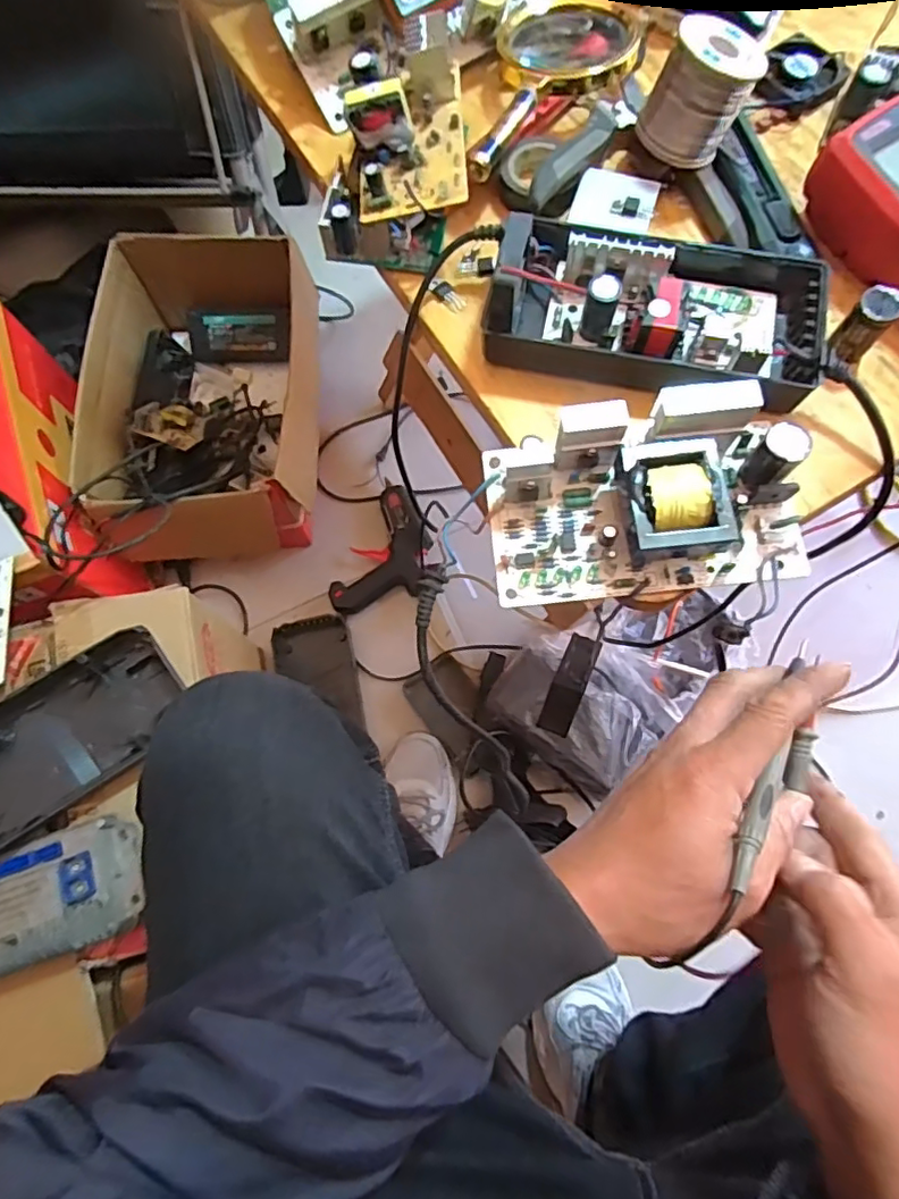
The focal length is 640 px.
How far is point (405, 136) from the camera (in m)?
0.357
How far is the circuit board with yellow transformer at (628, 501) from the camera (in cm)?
32.1
